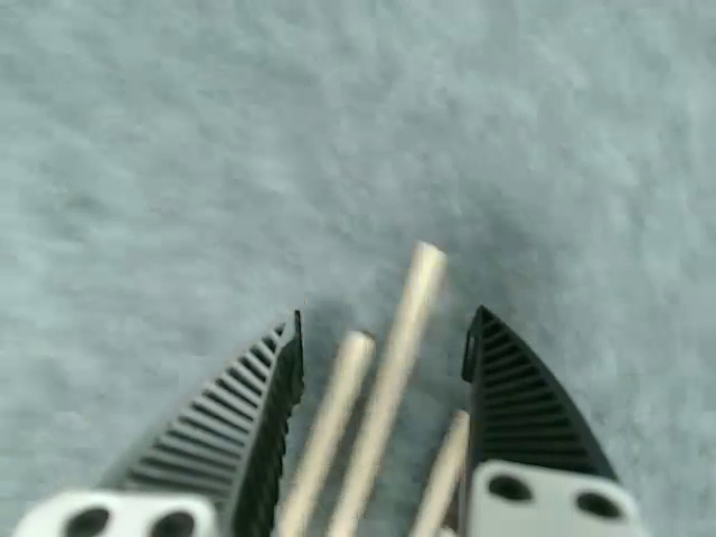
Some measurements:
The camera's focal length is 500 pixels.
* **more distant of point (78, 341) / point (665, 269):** Point (665, 269).
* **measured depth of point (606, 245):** 6.2 in.
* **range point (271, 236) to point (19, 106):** 2.7 in.
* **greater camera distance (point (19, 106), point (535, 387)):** Point (19, 106).
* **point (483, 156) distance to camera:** 5.8 in.
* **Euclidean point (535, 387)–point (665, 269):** 3.6 in.
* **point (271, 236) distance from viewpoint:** 5.4 in.
